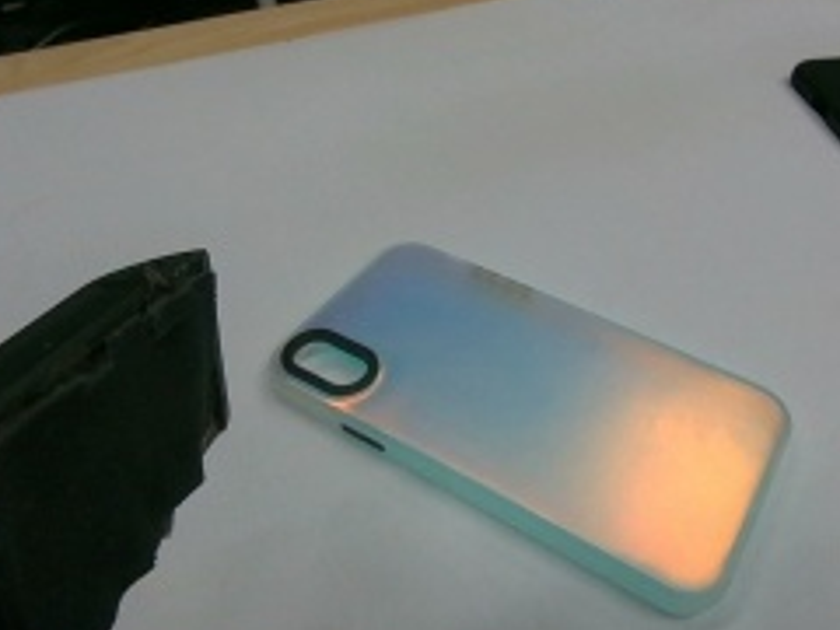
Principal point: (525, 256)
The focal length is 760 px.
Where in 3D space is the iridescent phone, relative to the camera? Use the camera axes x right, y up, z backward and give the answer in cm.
(1.4, -4.9, -22.0)
